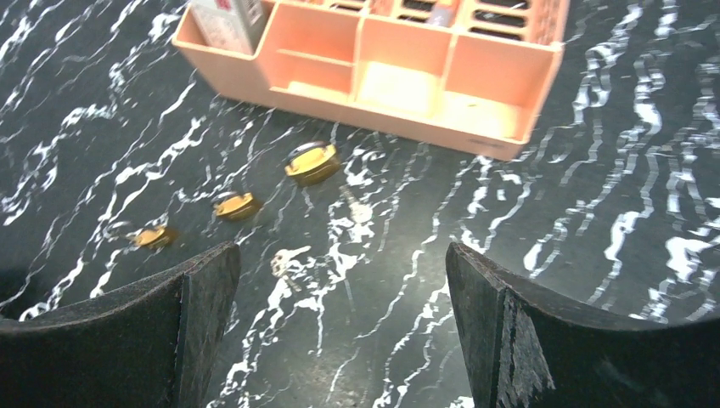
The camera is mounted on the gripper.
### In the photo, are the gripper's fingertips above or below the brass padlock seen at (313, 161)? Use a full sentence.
The gripper's fingertips appear below the brass padlock seen at (313, 161) in the photo.

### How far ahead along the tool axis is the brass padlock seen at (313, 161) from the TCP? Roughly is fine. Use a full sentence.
Ignoring sideways offset, the brass padlock seen at (313, 161) is ahead of the fingertips along the tool axis by 167 millimeters.

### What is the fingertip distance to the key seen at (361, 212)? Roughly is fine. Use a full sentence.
The gap between the jaw tips and the key seen at (361, 212) is about 215 millimeters.

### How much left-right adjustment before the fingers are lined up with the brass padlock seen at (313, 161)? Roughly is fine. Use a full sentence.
Measured sideways from the fingers, the position of the brass padlock seen at (313, 161) is 33 millimeters to the left.

